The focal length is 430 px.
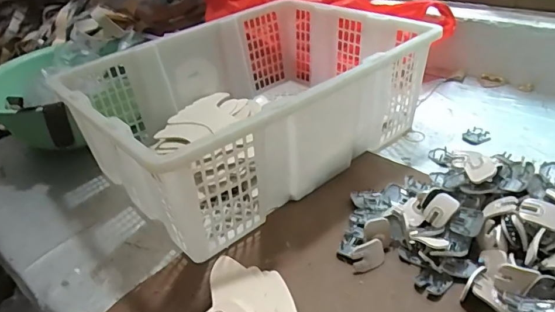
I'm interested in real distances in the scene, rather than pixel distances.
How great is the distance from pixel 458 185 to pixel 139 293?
0.389 meters

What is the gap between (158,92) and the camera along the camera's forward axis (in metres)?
0.717

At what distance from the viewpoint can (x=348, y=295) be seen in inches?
18.04

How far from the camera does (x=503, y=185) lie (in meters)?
0.495

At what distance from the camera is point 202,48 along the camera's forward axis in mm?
750

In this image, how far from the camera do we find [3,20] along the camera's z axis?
106.1 cm

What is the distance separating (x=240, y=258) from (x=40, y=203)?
341mm

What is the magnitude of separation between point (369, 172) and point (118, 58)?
0.427 m

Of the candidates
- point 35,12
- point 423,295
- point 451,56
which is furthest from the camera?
point 35,12

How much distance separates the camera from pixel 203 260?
19.92 inches

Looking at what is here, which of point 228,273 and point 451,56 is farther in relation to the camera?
point 451,56

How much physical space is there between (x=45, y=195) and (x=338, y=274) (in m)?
0.469

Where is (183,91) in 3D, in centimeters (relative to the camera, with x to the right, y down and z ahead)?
(-16.3, -11.2, 74.8)

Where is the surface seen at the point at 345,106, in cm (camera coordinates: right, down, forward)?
(8.4, -6.2, 53.8)

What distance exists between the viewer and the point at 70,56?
825 mm

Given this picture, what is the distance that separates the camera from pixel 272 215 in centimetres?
56.5

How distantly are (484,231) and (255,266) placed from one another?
253 millimetres

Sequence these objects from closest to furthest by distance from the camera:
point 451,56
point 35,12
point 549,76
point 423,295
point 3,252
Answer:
point 423,295 → point 3,252 → point 549,76 → point 451,56 → point 35,12

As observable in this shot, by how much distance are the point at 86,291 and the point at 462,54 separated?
0.760 metres

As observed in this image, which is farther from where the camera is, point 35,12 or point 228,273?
point 35,12

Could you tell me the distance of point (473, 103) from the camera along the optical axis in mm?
769

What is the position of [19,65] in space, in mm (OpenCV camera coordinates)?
(-479, -168, 794)

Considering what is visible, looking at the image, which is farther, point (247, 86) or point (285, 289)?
point (247, 86)
